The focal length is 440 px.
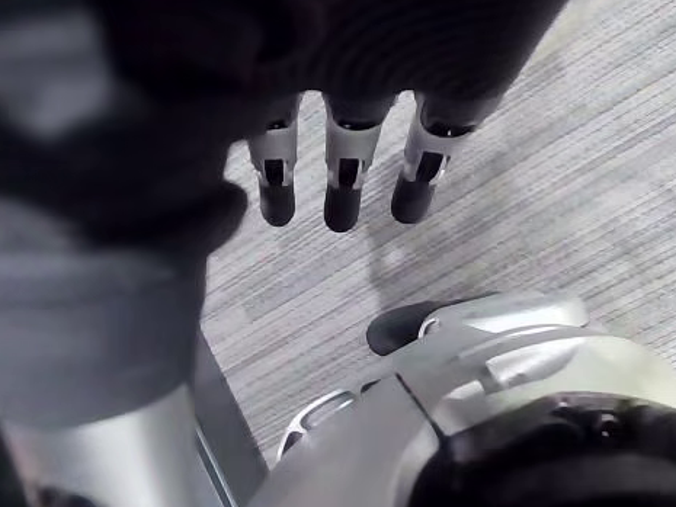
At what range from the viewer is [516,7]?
7.5 cm

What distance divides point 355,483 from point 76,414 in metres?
0.07

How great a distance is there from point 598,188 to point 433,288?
0.731ft

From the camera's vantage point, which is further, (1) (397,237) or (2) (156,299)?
(1) (397,237)

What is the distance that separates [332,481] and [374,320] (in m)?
0.51

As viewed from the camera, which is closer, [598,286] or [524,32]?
[524,32]

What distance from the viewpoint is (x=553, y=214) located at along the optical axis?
594mm

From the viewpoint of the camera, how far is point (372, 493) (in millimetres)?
94

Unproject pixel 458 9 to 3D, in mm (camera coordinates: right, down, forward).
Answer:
(17, -36, 73)

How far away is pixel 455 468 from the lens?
0.11m

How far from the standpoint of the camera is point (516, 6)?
0.07 metres

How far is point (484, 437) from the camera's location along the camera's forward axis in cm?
11.7

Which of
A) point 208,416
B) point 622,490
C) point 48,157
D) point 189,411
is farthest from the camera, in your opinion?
point 208,416

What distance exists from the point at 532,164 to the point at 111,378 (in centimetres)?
62.8

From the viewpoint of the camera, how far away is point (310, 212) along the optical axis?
0.64 metres

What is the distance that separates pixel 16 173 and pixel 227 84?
2.6 cm

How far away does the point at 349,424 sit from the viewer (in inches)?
4.78

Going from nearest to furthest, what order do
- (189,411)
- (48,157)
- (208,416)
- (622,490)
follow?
(48,157), (189,411), (622,490), (208,416)

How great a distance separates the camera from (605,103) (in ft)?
1.99

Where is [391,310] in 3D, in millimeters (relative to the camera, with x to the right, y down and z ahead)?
(71, 77, 603)

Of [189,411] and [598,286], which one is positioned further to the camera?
[598,286]

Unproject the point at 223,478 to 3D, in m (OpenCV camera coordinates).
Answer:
(-0.137, 0.271, 0.491)

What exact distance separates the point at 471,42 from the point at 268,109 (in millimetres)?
37
